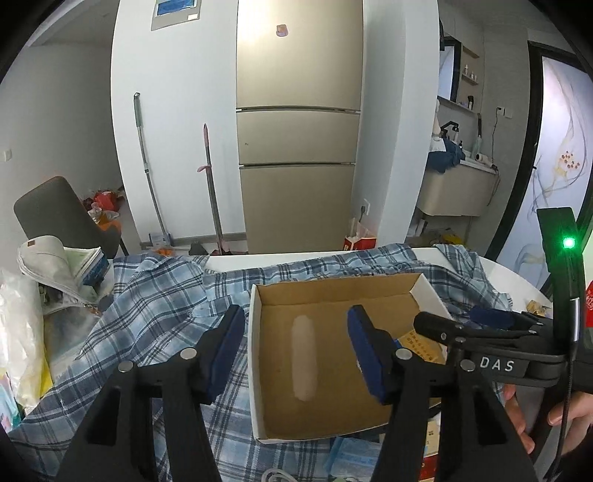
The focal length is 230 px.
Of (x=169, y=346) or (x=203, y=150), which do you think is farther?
(x=203, y=150)

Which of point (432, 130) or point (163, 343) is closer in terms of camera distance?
point (163, 343)

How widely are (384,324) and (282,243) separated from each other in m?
0.928

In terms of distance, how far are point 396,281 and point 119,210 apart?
3.014 meters

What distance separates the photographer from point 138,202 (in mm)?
1359

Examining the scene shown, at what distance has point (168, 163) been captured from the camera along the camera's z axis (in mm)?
1261

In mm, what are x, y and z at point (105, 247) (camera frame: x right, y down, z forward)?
(-895, -14, 785)

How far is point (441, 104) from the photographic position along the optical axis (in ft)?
3.994

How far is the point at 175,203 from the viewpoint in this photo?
1.435m

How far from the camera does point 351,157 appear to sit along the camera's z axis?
0.949 meters

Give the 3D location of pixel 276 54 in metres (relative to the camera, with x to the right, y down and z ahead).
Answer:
(-0.079, -0.757, 0.638)

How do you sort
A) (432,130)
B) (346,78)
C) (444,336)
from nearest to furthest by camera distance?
(444,336) → (346,78) → (432,130)

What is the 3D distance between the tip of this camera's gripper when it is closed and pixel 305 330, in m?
0.151

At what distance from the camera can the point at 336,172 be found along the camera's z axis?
98.5cm

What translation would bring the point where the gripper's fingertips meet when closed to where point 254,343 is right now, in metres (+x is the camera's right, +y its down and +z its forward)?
(-0.043, 0.061, 0.088)

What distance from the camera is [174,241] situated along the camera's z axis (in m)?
1.601

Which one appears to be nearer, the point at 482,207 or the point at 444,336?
the point at 444,336

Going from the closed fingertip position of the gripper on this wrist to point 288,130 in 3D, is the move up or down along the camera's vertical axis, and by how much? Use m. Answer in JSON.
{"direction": "up", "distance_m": 0.526}

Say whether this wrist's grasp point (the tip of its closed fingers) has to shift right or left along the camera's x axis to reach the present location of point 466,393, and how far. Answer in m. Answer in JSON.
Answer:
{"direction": "right", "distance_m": 0.057}

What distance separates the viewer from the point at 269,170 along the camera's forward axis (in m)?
0.937

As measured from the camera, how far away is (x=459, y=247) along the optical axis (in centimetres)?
40.1

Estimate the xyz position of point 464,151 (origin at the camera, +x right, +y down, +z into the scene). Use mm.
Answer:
(1469, -861, 1445)

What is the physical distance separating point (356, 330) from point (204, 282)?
0.897 ft

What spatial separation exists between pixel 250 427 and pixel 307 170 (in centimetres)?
95.4

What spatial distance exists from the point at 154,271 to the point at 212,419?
225 mm

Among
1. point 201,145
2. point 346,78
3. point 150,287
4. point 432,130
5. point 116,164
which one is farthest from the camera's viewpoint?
point 116,164
